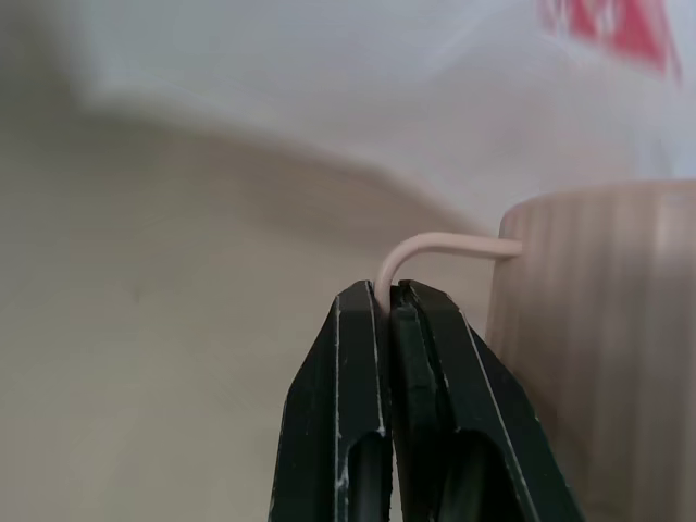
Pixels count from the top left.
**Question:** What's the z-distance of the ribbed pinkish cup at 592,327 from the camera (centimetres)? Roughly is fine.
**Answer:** 8 cm

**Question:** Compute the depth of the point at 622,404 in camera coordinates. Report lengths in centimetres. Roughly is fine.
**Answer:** 7 cm

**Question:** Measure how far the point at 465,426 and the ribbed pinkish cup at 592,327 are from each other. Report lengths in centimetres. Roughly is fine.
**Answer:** 3 cm

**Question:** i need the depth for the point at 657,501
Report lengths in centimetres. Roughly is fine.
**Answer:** 7 cm

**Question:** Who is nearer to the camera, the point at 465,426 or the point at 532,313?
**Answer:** The point at 465,426

